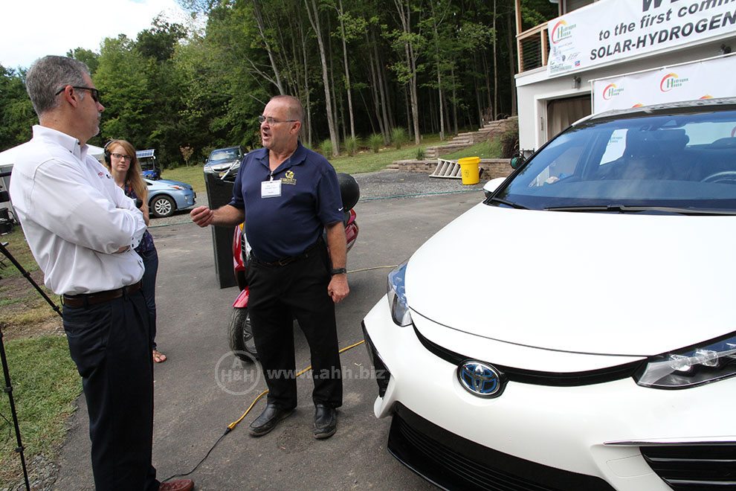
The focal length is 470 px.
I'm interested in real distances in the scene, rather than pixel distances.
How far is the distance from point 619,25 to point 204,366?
1258 centimetres

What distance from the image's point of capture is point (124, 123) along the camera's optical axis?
4638cm

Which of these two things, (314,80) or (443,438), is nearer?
(443,438)

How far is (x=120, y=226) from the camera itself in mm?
1788

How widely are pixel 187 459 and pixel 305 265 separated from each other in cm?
127

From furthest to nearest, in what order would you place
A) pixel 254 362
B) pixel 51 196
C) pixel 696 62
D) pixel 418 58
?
1. pixel 418 58
2. pixel 696 62
3. pixel 254 362
4. pixel 51 196

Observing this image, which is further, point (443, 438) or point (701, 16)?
point (701, 16)

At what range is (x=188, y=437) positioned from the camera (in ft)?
9.41

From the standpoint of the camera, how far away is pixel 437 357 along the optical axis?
5.99ft

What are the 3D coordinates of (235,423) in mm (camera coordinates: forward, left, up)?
(2951, 826, -1108)

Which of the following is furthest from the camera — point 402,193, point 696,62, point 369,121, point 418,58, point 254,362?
point 369,121

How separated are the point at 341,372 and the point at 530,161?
1.93m

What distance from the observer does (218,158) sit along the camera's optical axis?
22234 mm

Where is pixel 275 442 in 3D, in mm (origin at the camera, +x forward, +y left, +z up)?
(2740, 535, -1137)

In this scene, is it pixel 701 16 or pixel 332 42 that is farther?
pixel 332 42

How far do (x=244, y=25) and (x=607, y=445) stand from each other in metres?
37.2

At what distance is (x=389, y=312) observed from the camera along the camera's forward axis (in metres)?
2.30

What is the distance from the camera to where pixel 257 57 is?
3641 centimetres

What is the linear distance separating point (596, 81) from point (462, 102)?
29.0 meters

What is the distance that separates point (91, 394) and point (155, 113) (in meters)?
53.1

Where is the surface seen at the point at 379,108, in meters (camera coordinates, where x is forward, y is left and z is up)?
(43.00, -1.05, 12.37)

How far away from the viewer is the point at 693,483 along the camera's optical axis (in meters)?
1.40

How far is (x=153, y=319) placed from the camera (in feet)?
11.5
